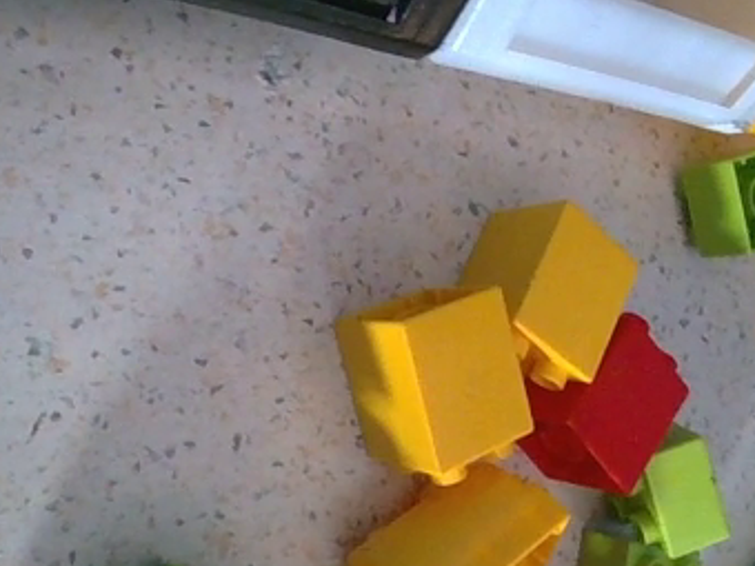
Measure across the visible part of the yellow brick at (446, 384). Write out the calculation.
Actual size ≈ 4.3 cm
Edges: (356, 409), (519, 365)
Size in pixels = √((519 − 356)² + (409 − 365)²) = 169 px
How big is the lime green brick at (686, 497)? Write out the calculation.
Actual size ≈ 2.7 cm
Edges: (648, 540), (712, 469)
Size in pixels = √((712 − 648)² + (540 − 469)²) = 96 px
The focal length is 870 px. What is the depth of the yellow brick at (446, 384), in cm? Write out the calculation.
Depth = focal length × actual size ÷ size in pixels = 870 × 4.3 ÷ 169 = 22.1 cm
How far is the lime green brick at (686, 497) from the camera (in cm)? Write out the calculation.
Depth = focal length × actual size ÷ size in pixels = 870 × 2.7 ÷ 96 = 24.5 cm
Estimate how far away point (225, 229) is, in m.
0.214
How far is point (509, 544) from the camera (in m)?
0.209
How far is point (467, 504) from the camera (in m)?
0.217
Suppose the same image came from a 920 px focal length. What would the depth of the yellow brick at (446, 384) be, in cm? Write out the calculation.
Depth = focal length × actual size ÷ size in pixels = 920 × 4.3 ÷ 169 = 23.4 cm
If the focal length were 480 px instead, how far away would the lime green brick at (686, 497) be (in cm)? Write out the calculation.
Depth = focal length × actual size ÷ size in pixels = 480 × 2.7 ÷ 96 = 13.5 cm
